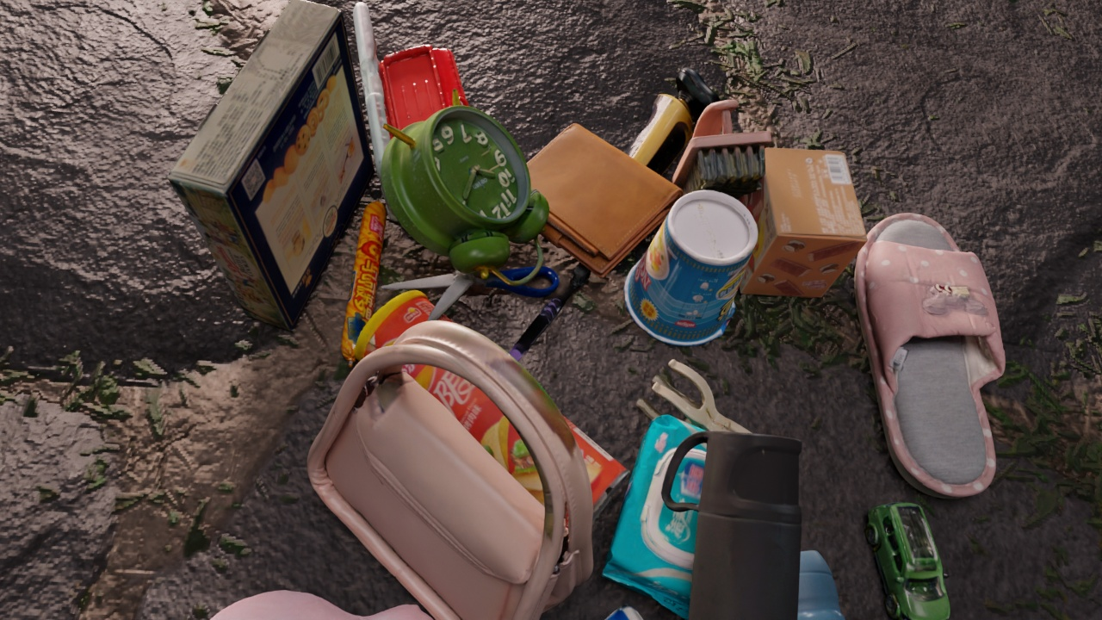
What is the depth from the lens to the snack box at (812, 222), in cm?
68.9
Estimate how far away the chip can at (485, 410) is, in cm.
58.5
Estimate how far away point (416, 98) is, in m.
0.657
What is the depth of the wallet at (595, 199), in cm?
69.1
